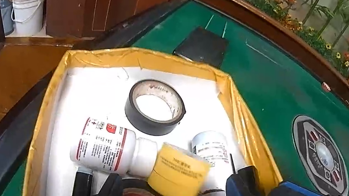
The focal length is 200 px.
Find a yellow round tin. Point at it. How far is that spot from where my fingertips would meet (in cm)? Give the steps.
Where the fingertips would meet: at (173, 176), depth ≈ 13.1 cm
Yellow round tin: at (178, 172), depth ≈ 13.8 cm
Ahead = object depth − fingertip depth = 13.8 − 13.1 = 0.7 cm
Right of the fingertips ≈ 0.3 cm
Down from the fingertips ≈ -0.1 cm
Distance = √(ahead² + right² + down²) = √(0.7² + 0.3² + (-0.1)²) = 0.8 cm
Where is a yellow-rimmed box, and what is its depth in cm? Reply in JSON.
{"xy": [255, 141], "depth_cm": 18.2}
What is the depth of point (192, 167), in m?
0.138
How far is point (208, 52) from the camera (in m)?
0.333
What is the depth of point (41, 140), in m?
0.117
